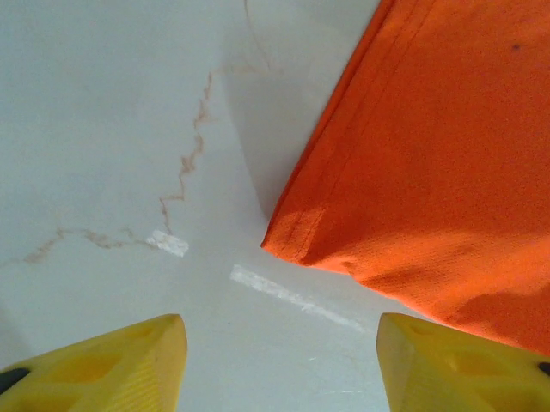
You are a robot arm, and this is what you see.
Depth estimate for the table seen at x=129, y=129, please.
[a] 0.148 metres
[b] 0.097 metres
[a] 0.148 metres
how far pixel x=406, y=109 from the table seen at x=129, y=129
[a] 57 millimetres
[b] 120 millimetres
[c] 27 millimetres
[b] 120 millimetres
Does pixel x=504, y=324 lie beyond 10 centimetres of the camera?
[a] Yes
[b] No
[a] Yes
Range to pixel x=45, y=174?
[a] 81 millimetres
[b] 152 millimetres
[b] 152 millimetres
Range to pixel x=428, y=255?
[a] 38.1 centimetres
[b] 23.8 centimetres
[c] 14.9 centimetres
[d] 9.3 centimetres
[c] 14.9 centimetres
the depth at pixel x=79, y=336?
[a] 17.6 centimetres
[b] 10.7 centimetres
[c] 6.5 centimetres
[a] 17.6 centimetres
